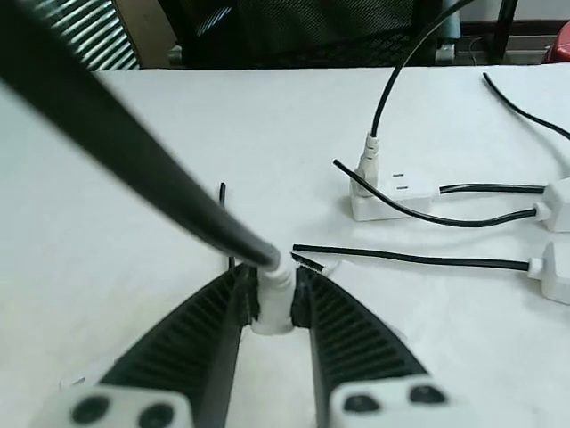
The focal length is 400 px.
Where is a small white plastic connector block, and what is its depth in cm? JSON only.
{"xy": [553, 209], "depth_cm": 24.0}
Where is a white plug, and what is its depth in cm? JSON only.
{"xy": [550, 269], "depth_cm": 21.4}
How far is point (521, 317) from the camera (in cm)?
21.4
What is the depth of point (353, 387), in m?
0.079
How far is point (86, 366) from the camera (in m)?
0.216
